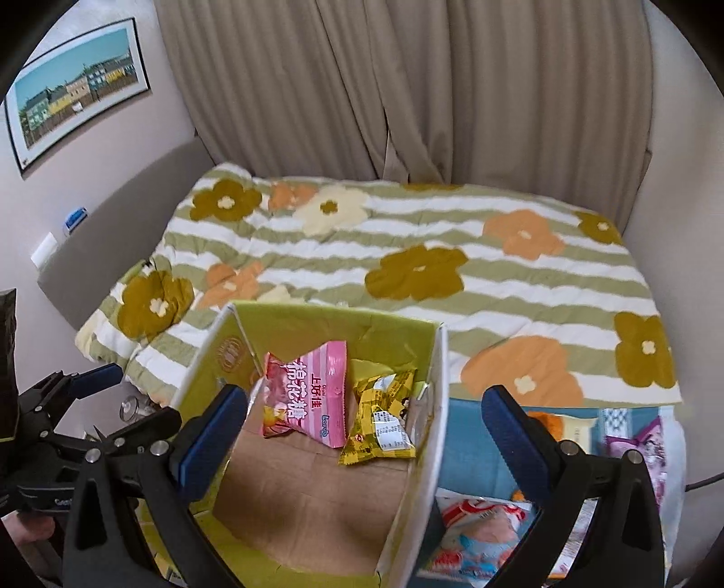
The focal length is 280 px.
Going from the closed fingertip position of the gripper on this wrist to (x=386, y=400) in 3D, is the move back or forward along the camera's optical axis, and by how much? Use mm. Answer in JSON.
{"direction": "forward", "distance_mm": 146}

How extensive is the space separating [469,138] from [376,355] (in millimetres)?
1043

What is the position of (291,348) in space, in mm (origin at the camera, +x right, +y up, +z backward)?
(-88, -49, -334)

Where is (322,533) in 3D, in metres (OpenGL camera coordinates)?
(-0.045, -0.250, -0.232)

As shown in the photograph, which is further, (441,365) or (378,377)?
(378,377)

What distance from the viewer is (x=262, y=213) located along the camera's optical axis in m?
0.98

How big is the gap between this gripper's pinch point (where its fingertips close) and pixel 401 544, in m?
0.15

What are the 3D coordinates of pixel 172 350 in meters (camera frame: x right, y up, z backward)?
(-0.542, -0.118, -0.649)

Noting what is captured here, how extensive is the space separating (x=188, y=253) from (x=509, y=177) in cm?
128.6

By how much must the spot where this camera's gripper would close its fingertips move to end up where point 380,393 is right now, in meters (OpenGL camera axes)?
(0.017, -0.050, -0.149)

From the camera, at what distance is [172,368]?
1.996ft

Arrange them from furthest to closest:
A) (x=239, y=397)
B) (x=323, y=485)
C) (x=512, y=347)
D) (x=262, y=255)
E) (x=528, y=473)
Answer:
(x=262, y=255)
(x=512, y=347)
(x=323, y=485)
(x=239, y=397)
(x=528, y=473)

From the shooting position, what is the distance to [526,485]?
6.4cm

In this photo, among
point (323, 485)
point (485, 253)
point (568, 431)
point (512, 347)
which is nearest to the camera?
point (568, 431)

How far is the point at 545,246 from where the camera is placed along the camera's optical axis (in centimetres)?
72.9

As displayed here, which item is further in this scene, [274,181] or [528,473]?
[274,181]

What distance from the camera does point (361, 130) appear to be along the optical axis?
979 millimetres

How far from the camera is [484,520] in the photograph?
0.585ft

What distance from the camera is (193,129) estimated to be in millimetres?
1024

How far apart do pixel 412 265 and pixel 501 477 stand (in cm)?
58.1

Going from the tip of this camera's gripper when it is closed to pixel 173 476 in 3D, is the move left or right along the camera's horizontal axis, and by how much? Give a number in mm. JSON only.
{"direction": "left", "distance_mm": 55}

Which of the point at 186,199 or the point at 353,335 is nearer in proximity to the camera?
the point at 353,335

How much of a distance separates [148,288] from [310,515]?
824 mm

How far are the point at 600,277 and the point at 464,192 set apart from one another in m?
0.57

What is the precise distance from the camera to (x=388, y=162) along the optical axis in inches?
41.75

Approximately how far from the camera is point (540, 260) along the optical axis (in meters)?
0.70

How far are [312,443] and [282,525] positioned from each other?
0.11 m
